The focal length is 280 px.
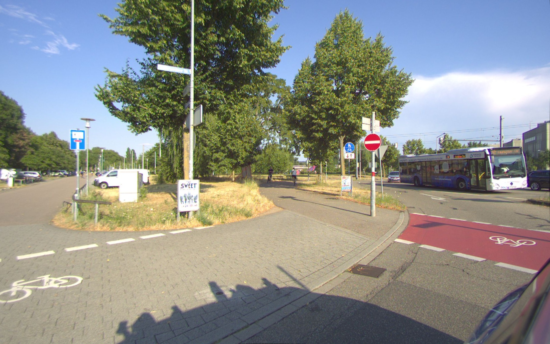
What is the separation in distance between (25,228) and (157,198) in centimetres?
637

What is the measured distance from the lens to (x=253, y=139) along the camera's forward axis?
28996mm

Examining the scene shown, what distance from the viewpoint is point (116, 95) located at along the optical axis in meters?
10.2

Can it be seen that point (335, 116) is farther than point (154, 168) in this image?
No

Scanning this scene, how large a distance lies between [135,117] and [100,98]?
1.23 m

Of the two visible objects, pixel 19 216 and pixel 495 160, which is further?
pixel 495 160

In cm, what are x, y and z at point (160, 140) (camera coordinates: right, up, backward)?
(-1266, 311, -3236)

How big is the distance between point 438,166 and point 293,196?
14.4m

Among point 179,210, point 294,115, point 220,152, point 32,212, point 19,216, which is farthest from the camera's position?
point 220,152

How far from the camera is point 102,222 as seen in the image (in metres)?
7.92

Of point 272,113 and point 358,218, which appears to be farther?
point 272,113

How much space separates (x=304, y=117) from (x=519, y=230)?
502 inches

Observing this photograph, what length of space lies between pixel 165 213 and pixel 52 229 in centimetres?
301

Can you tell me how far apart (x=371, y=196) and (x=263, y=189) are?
8.60 metres

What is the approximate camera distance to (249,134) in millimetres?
30676

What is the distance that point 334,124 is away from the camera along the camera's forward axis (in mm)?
17716

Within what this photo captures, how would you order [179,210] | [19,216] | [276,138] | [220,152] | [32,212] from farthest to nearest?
[276,138] > [220,152] > [32,212] > [19,216] > [179,210]

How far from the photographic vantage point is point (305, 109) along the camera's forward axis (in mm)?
17470

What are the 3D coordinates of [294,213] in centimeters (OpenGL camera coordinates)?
(80, -151, -1003)

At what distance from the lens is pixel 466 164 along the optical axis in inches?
781

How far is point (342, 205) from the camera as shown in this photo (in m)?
12.3

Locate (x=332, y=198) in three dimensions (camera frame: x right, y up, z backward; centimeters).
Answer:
(327, -155, -1529)

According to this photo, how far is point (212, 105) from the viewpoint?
1305 cm
